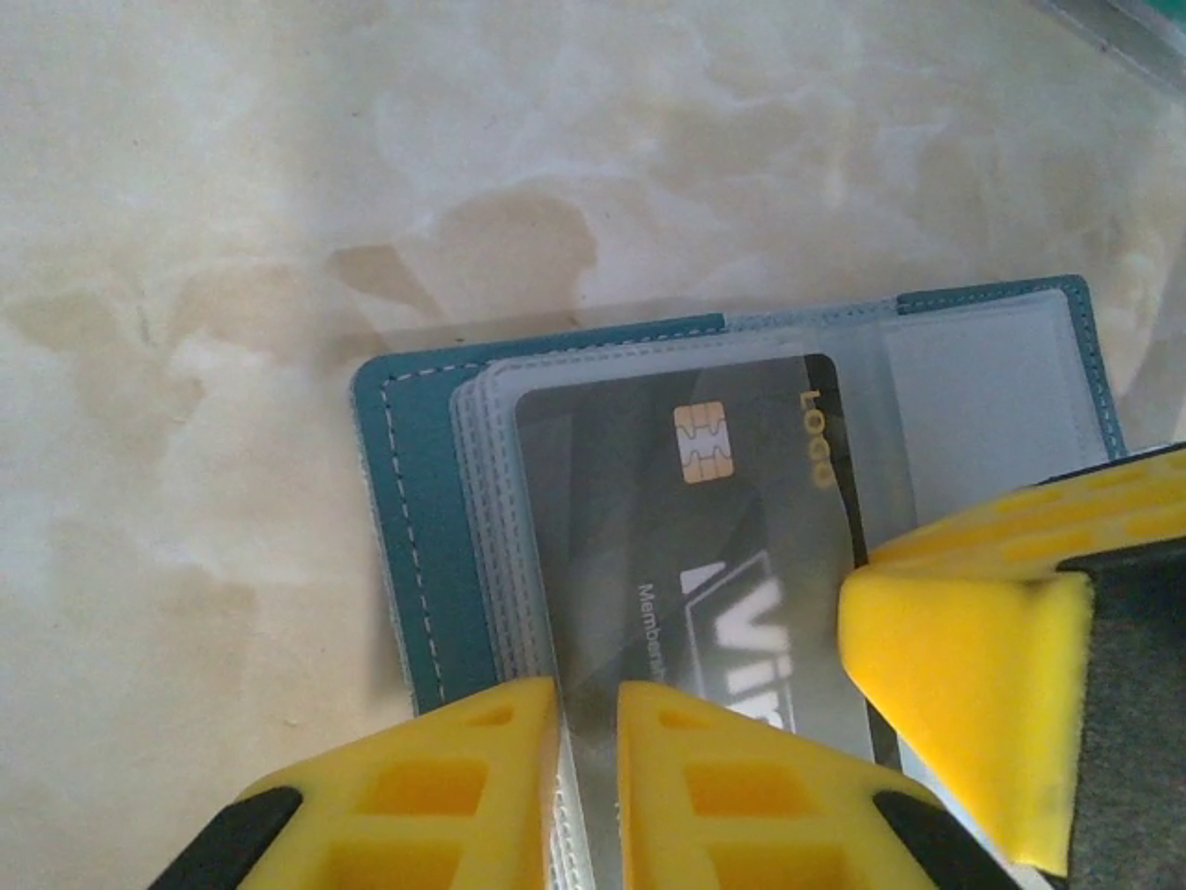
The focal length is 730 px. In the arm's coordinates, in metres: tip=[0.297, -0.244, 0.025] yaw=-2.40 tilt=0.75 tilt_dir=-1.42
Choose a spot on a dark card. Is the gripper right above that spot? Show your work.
Dark card: pixel (629, 536)
Going straight down, the gripper lands at: (581, 714)
Offset right in the image ≈ 0.006 m
Offset up in the image ≈ 0.023 m
Image right, in the arm's axes = (cos(yaw), sin(yaw)) = (cos(-2.40), sin(-2.40)) = (-0.737, -0.675)
Image up, in the arm's axes = (-sin(yaw), cos(yaw)) = (0.675, -0.737)
Move = offset right × image right + offset up × image up = 0.006 × (-0.737, -0.675) + 0.023 × (0.675, -0.737) = (0.011, -0.021) m
Target = tip + move = (0.297, -0.244) + (0.011, -0.021) = (0.308, -0.265) m
Distance to move = √(0.011² + (-0.021)²) = 0.024 m
Lined up (within 0.02 m)? 0.024 ≥ 0.02, so no
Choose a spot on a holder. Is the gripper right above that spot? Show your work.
Holder: pixel (399, 536)
Going straight down, the gripper lands at: (581, 714)
Offset right in the image ≈ -0.024 m
Offset up in the image ≈ 0.023 m
Image right, in the arm's axes = (cos(yaw), sin(yaw)) = (cos(-2.40), sin(-2.40)) = (-0.737, -0.675)
Image up, in the arm's axes = (-sin(yaw), cos(yaw)) = (0.675, -0.737)
Move = offset right × image right + offset up × image up = -0.024 × (-0.737, -0.675) + 0.023 × (0.675, -0.737) = (0.033, -0.001) m
Target = tip + move = (0.297, -0.244) + (0.033, -0.001) = (0.330, -0.245) m
Distance to move = √(0.033² + (-0.001)²) = 0.033 m
Lined up (within 0.02 m)? 0.033 ≥ 0.02, so no
